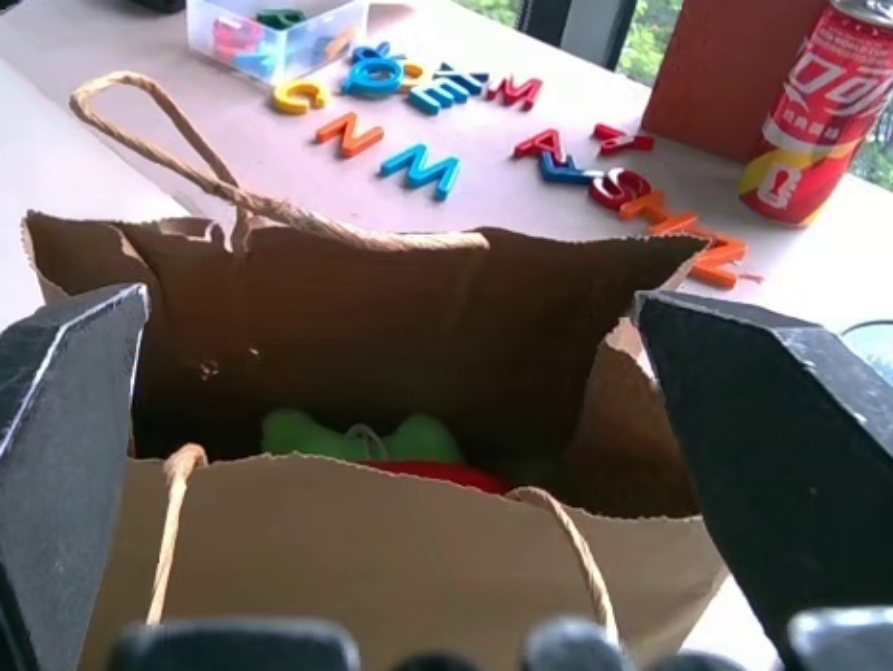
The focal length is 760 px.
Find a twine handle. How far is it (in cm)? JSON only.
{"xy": [388, 239], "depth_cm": 23.3}
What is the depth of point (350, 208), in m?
0.485
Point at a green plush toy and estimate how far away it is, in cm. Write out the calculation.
Position in the image: (423, 437)
Edge pixels: (263, 433), (453, 441)
Size in the image = sqrt((453 - 263)^2 + (441 - 433)^2) = 190 px
Actual size ≈ 7.2 cm
Distance = focal length * actual size / size in the image = 760 * 7.2 / 190 = 28.8 cm
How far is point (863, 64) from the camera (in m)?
0.444
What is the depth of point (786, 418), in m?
0.074
